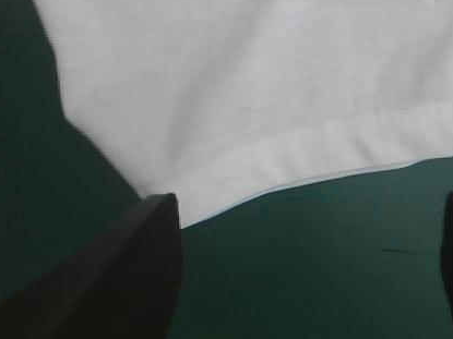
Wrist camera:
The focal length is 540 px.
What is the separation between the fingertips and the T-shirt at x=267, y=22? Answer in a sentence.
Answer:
From the fingertips, the distance to the T-shirt at x=267, y=22 comes to 5.0 inches.
